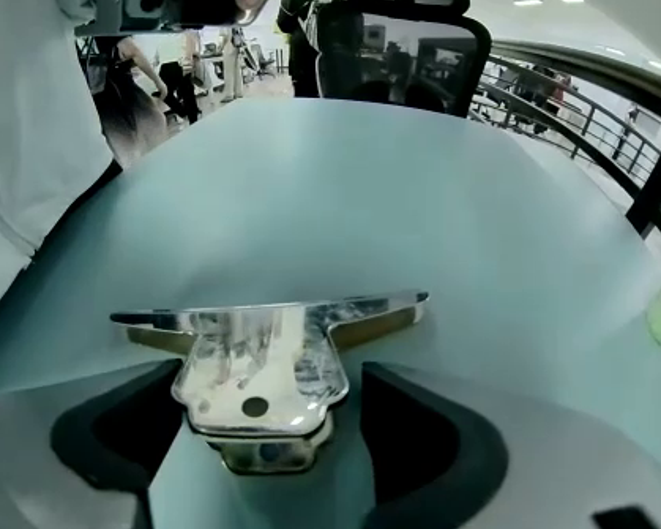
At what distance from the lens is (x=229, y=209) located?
187 millimetres

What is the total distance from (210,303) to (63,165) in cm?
23.8

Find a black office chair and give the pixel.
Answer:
[404,27]

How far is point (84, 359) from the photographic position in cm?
8.7

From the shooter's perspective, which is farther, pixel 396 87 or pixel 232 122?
pixel 396 87

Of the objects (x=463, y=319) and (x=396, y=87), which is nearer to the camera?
(x=463, y=319)

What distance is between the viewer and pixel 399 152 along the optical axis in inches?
11.61

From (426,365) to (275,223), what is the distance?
139 mm

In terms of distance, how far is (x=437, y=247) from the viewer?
18.3 centimetres

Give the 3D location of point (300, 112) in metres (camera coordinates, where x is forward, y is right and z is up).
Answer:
(0.388, -0.044, 0.277)

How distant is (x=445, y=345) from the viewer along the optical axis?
0.426 feet

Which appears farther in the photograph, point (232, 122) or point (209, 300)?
point (232, 122)

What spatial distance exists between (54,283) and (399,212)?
0.976ft

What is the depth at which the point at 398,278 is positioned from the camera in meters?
0.158

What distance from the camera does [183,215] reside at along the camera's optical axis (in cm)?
17.6

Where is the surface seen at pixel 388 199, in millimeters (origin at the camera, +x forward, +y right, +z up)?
(217, 55, 58)

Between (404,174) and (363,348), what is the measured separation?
0.679 ft

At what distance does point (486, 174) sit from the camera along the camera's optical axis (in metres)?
0.283
